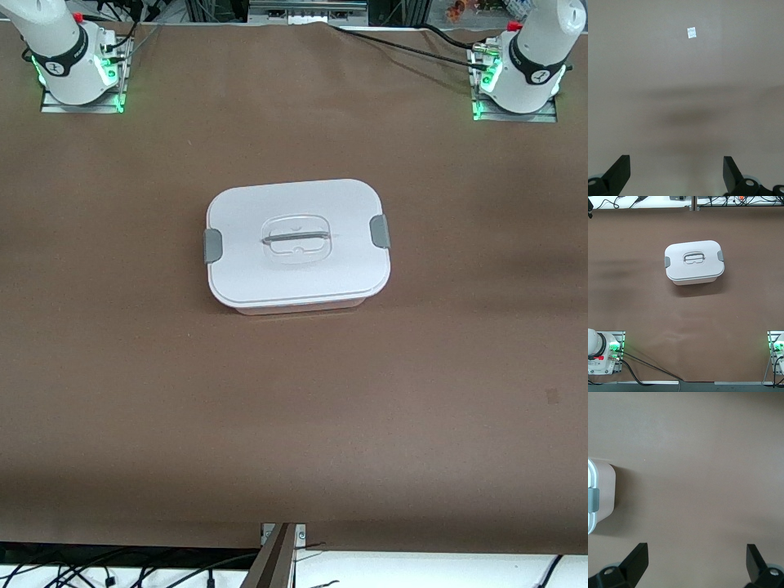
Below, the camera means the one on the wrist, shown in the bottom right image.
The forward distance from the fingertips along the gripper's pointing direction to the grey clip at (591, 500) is 11.2 in.
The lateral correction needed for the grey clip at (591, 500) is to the left.
